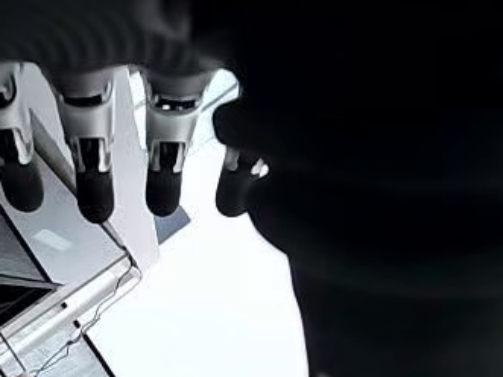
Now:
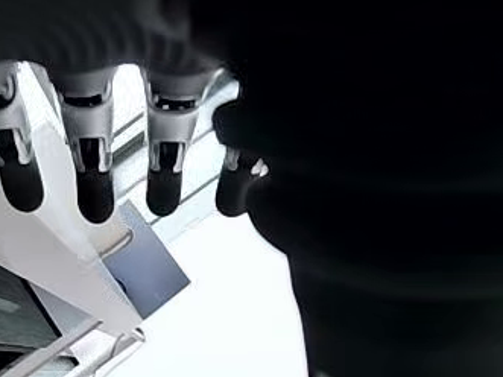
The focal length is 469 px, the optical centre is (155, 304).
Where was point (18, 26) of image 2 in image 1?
on the gripper
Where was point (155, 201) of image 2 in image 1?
on the gripper
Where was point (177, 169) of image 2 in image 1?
on the gripper
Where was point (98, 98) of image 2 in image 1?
on the gripper
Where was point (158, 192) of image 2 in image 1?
on the gripper
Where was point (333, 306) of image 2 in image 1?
on the gripper
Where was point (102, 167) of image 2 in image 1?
on the gripper
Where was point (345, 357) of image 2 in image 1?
on the gripper
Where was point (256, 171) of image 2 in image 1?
on the gripper
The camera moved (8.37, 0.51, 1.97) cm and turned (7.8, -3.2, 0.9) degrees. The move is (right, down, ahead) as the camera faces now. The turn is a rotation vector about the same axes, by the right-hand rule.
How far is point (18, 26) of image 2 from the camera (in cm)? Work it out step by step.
Same point in image 1: it moves with the camera, so can't triangulate
Depth ≈ 8.5 cm
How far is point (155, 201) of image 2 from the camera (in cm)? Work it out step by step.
Same point in image 1: it moves with the camera, so can't triangulate
Depth ≈ 17.0 cm
